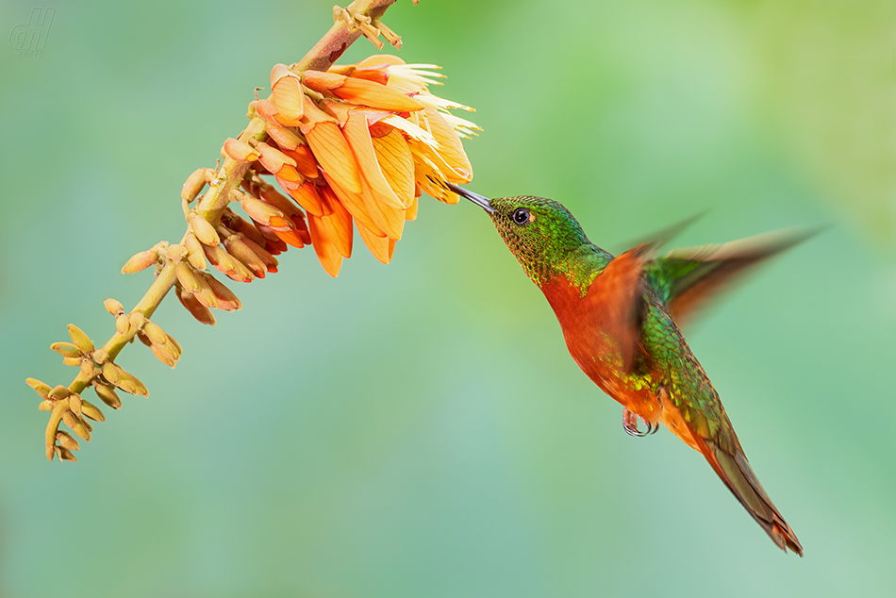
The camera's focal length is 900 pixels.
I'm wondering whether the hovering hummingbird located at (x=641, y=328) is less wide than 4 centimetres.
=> No.
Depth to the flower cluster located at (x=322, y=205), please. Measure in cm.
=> 19 centimetres.
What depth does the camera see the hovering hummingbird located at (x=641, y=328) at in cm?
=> 21 centimetres.
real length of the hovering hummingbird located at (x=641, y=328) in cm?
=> 12 centimetres.
